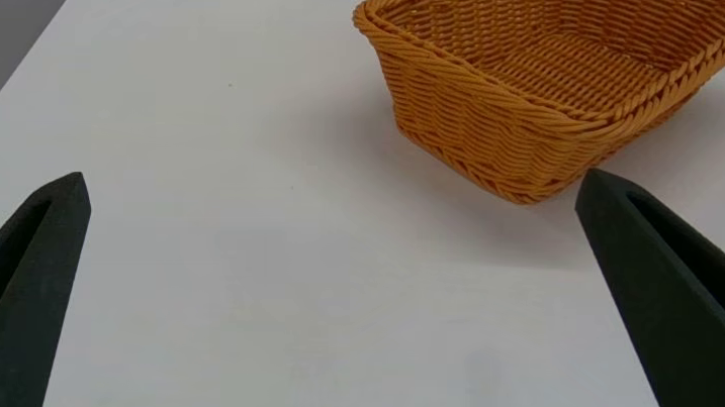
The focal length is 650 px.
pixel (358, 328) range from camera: 35.2 cm
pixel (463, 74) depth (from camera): 39.4 cm
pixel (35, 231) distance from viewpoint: 9.5 cm
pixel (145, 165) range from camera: 43.1 cm
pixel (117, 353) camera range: 31.9 cm
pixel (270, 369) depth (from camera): 32.5 cm
